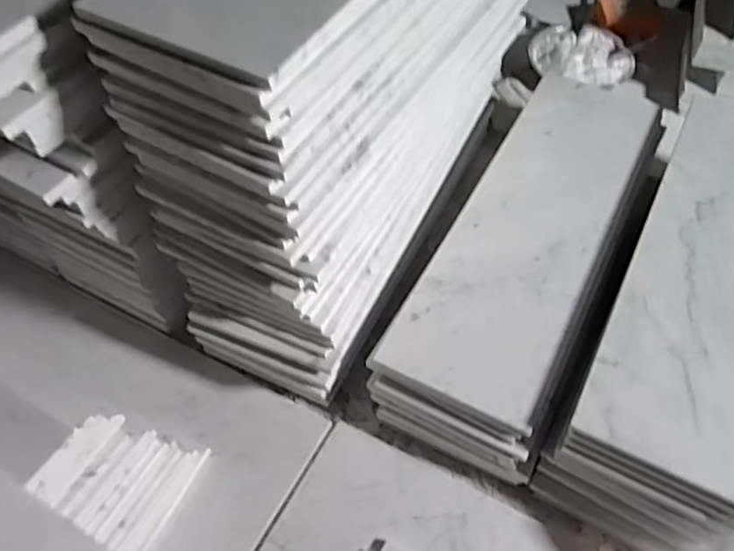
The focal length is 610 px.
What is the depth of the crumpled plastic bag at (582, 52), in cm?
91.3
